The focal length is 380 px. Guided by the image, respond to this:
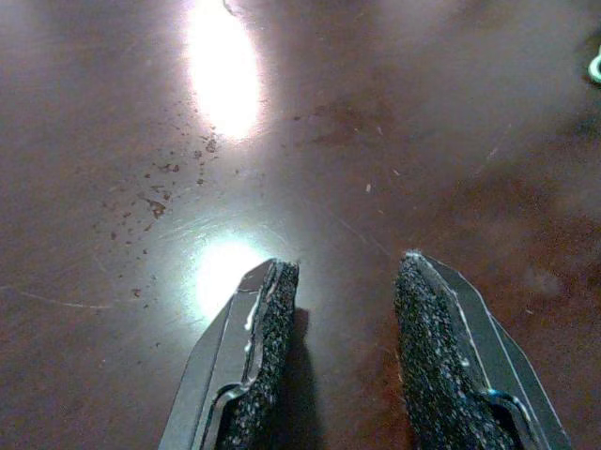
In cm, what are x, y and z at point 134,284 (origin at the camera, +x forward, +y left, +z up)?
(12.5, 5.5, -2.0)

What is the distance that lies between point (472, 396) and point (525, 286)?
0.259 ft

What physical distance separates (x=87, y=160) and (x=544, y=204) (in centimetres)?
18.6

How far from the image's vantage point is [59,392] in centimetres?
10.5

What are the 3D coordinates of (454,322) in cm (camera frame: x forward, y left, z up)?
(7.7, -3.1, -2.0)

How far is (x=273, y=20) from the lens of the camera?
235 mm

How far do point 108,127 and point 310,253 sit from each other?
11.1 cm

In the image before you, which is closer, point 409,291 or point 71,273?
point 409,291

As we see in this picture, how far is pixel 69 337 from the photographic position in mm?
114

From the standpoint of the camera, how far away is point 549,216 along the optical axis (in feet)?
0.48

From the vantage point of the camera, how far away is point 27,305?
0.12 m

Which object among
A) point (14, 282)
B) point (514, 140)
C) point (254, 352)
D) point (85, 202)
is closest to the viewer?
point (254, 352)

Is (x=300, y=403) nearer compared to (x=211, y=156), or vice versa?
(x=300, y=403)

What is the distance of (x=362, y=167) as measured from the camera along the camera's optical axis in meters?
0.16

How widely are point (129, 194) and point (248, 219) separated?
0.159 feet

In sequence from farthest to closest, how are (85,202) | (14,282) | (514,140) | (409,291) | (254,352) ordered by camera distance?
(514,140) > (85,202) > (14,282) > (409,291) > (254,352)

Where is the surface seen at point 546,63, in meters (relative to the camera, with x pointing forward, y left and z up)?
(0.208, -0.133, 0.088)

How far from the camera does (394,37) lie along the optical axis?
22.2 cm

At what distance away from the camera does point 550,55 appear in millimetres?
212

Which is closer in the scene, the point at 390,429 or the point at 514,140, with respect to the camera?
the point at 390,429

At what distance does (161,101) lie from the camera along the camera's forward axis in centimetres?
18.3

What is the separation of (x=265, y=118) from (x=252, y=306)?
4.58 inches

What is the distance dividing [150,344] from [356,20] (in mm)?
218
